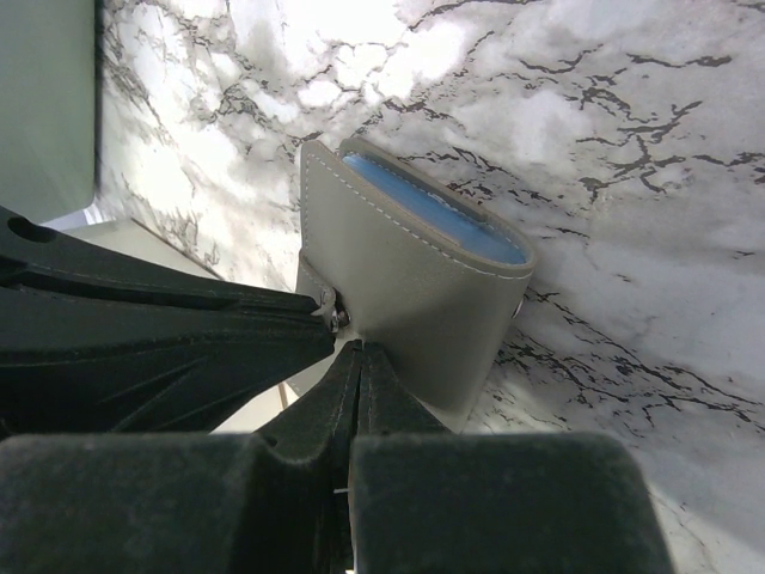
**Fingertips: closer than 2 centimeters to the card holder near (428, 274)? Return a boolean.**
False

